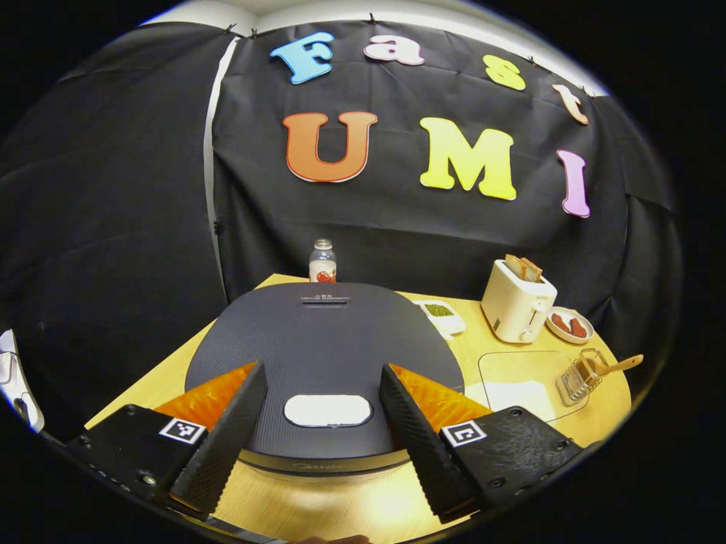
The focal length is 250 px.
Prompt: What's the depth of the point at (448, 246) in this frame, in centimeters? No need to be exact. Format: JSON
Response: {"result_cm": 73}

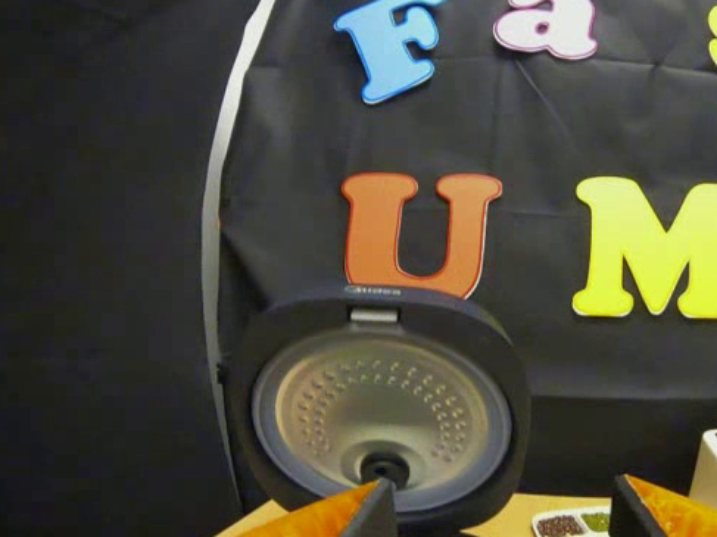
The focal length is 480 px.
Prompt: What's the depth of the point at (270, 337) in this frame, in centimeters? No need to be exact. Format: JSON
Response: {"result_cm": 30}

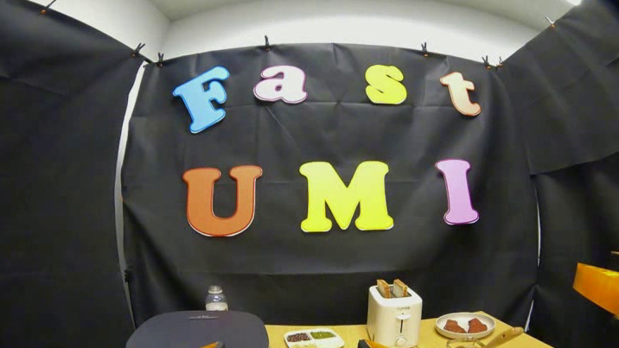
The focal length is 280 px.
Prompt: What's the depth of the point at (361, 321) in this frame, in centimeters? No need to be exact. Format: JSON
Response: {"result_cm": 83}

